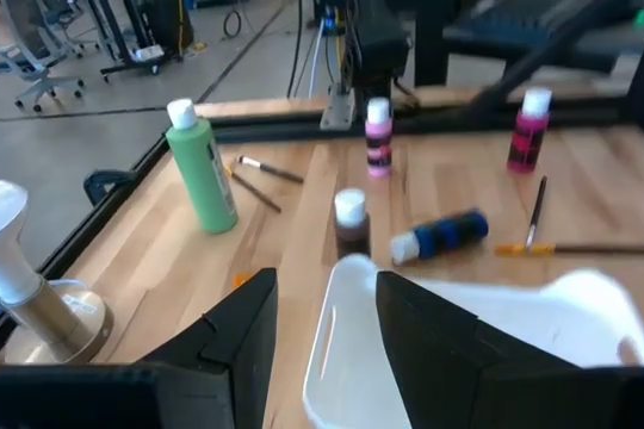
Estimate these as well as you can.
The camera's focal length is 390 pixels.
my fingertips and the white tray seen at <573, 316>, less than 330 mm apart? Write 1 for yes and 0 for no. 1
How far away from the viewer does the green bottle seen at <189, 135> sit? Roughly 410 mm
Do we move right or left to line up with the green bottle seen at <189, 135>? Left
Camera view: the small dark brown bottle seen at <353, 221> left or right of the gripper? Right
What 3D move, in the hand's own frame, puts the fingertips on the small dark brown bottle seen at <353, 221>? 44 mm to the right; 64 mm down; 226 mm forward
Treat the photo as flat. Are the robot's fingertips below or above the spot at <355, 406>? Above
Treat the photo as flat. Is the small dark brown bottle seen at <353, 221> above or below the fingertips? Above
